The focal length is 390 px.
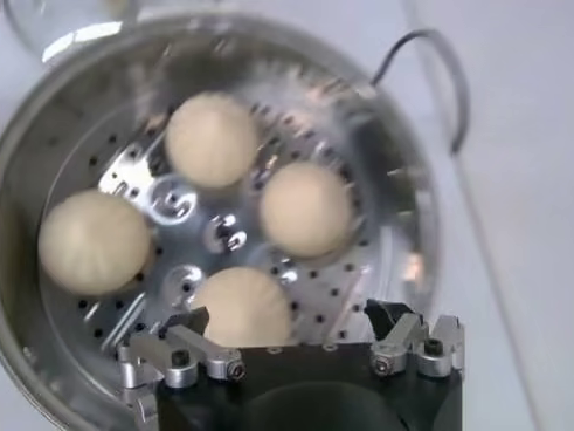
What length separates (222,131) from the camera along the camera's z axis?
0.914 feet

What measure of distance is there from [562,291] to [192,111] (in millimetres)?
540

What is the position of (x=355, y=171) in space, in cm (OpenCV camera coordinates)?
(5.8, -3.7, 33.1)

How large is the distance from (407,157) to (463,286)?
0.298 metres

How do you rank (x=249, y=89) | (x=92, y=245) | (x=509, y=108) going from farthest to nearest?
(x=509, y=108) → (x=249, y=89) → (x=92, y=245)

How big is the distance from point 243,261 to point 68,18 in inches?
17.03

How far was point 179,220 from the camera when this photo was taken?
31.1cm

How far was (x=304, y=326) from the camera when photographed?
307mm

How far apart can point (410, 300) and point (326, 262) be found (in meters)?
0.076

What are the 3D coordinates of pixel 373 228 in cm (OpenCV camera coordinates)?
(7.1, 1.1, 32.3)

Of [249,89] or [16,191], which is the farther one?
[249,89]

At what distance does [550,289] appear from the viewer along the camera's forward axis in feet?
1.738

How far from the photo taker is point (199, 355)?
0.151m

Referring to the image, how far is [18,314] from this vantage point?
22.7cm

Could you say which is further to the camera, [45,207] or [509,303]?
[509,303]

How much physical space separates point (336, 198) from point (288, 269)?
71mm

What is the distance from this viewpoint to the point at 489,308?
1.677 feet

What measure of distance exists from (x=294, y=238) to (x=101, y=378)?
0.559 feet

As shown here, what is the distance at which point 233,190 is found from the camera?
325 mm

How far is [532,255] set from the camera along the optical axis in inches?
21.14

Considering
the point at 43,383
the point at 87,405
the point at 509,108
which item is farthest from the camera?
the point at 509,108

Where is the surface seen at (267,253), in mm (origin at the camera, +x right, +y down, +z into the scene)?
(-17, 31, 315)

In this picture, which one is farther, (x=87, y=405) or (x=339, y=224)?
(x=339, y=224)
